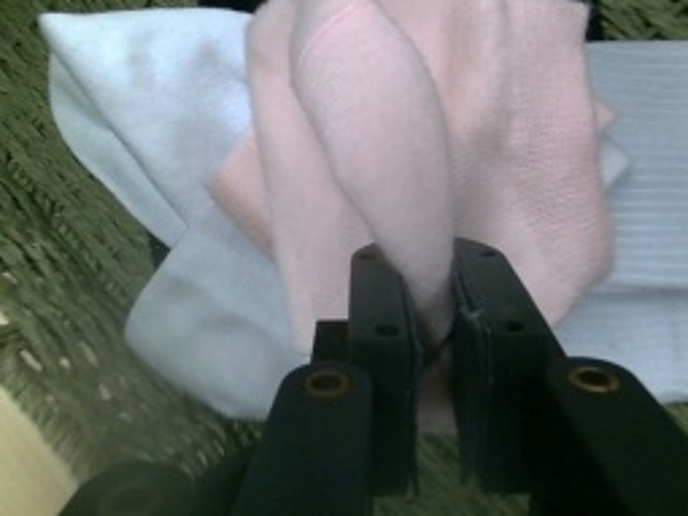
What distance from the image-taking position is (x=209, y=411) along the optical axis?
18.9cm

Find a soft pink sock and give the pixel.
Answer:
[449, 133]

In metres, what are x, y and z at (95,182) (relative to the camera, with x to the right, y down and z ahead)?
(-0.085, -0.026, 0.206)

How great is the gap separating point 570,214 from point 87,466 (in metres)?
0.117

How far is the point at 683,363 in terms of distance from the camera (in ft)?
0.513

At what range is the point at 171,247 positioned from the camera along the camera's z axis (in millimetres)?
179

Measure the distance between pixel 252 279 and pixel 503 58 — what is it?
0.099 meters

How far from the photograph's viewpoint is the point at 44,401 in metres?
0.137

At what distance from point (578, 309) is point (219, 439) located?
11.6 centimetres

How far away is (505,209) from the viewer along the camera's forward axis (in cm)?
11.0

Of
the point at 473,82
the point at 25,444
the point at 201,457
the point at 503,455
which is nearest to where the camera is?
the point at 503,455

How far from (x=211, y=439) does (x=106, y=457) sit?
0.047 metres

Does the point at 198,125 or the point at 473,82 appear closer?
the point at 473,82

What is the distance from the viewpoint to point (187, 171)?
171 mm

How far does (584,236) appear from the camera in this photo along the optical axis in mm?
114

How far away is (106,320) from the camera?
0.184m

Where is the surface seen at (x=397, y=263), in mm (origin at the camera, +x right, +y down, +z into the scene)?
(9, 1, 96)
